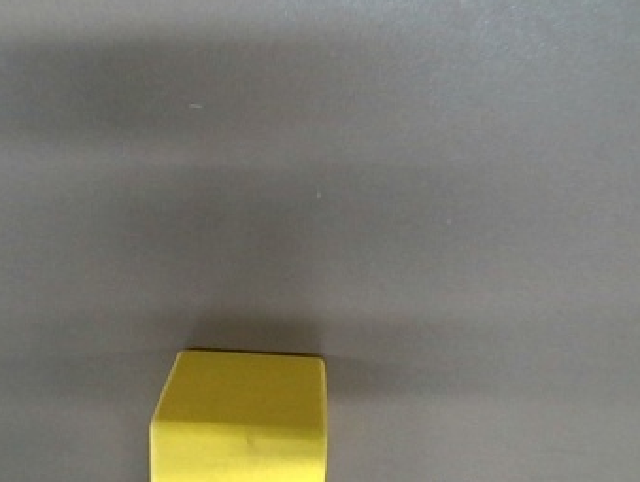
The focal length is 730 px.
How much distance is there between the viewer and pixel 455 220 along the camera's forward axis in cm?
23.1

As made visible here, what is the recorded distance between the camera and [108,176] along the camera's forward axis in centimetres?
22.7

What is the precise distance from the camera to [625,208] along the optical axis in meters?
0.23

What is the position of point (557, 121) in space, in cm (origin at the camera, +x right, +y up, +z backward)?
(7.0, 3.6, -22.2)

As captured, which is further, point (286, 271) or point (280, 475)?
point (286, 271)

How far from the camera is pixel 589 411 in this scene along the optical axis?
24.9cm

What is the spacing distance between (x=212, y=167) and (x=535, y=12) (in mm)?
105

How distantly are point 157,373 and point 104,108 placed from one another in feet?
0.30

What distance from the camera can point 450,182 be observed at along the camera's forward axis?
0.746ft

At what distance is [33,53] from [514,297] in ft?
0.55

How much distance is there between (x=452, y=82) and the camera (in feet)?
0.72

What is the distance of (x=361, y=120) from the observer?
222 mm

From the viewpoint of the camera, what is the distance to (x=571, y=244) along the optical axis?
0.23m

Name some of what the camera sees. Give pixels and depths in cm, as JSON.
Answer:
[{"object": "block", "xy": [238, 464], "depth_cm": 19.8}]

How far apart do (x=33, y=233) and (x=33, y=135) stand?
0.03m

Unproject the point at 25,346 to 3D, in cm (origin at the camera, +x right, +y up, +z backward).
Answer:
(-10.1, -3.6, -24.4)

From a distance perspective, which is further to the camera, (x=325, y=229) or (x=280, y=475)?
(x=325, y=229)

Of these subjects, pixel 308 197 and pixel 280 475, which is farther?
pixel 308 197
